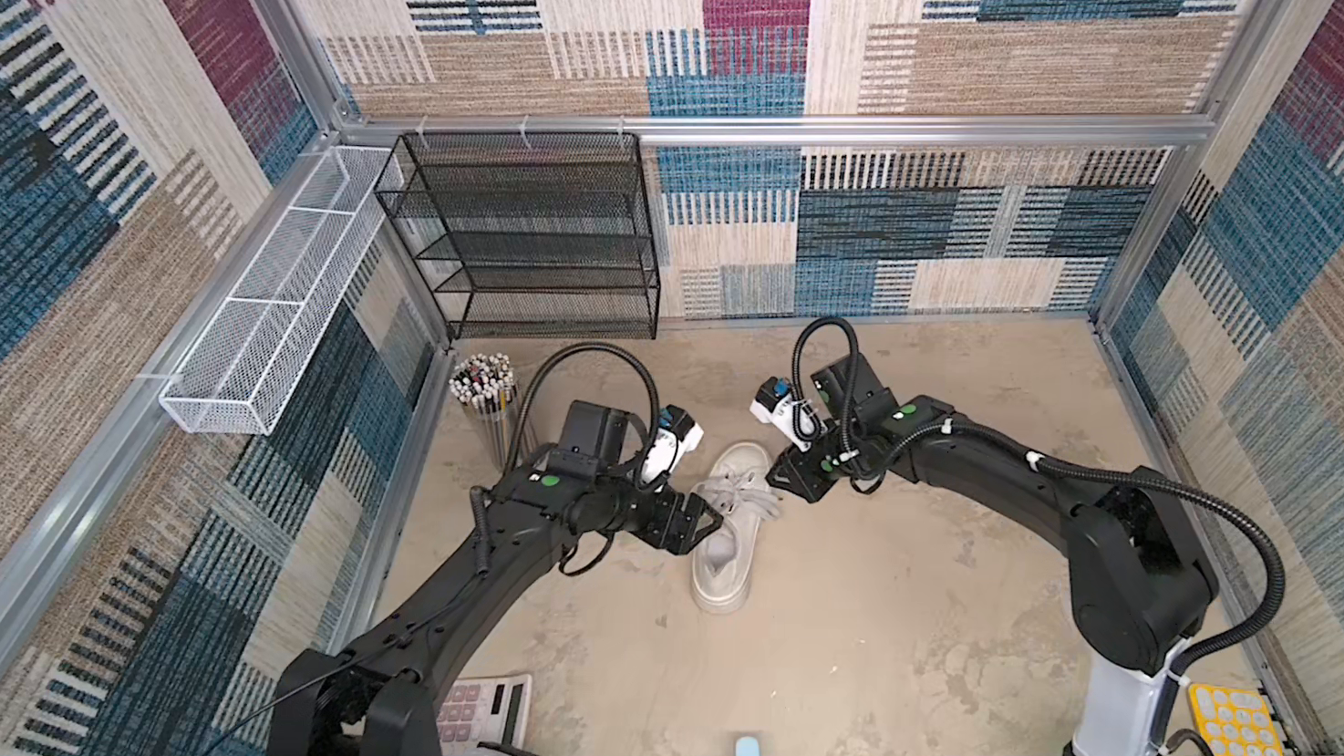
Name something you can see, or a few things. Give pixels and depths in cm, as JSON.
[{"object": "clear tube of coloured pencils", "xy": [486, 386], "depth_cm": 90.5}, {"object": "white wire mesh basket", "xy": [250, 357], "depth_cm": 72.9}, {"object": "yellow calculator", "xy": [1241, 719], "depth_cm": 80.4}, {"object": "black wire mesh shelf", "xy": [507, 229], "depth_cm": 110.5}]
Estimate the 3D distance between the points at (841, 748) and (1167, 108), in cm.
95.3
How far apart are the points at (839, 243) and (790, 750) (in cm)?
75.3
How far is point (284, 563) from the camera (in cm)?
84.3
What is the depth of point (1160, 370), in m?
1.115
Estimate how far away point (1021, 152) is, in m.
1.022
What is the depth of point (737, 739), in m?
0.771
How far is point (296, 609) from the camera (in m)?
0.863
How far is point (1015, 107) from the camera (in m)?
0.965
